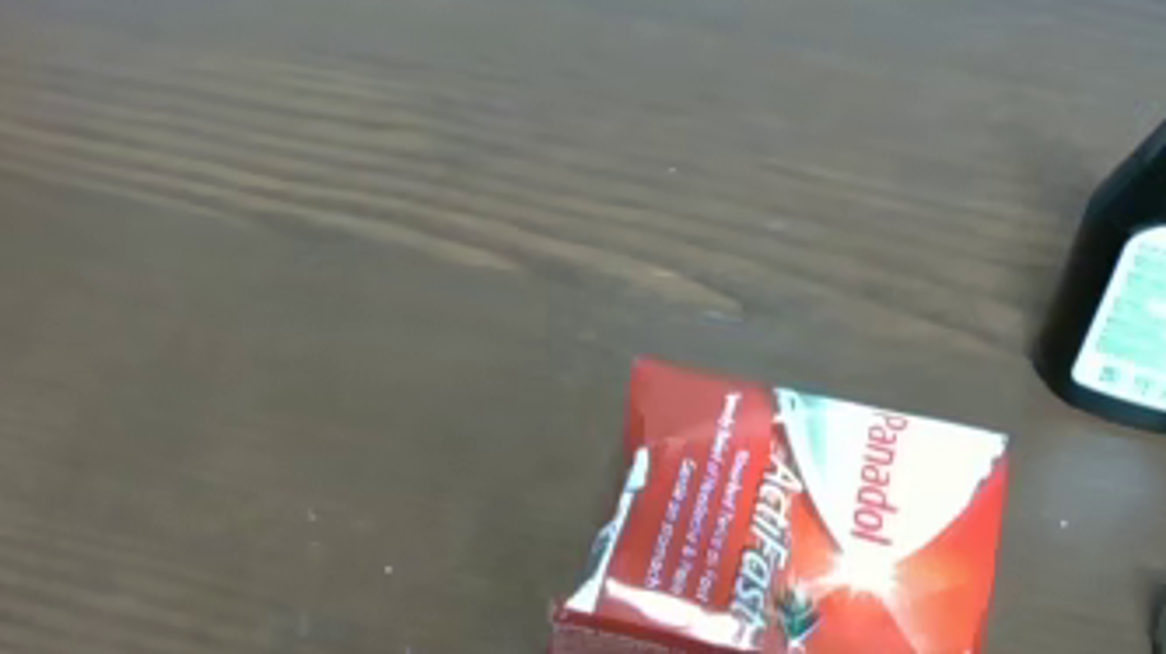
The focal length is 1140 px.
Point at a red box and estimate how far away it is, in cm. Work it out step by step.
Location: (779, 610)
Endpoints: (606, 527), (985, 610)
Size in the image = √((985 − 606)² + (610 − 527)²) = 388 px
True size ≈ 7.6 cm
Depth = focal length × true size ÷ size in the image = 1140 × 7.6 ÷ 388 = 22.3 cm
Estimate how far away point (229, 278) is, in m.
0.304
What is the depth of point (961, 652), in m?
0.217
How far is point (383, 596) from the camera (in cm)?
24.6
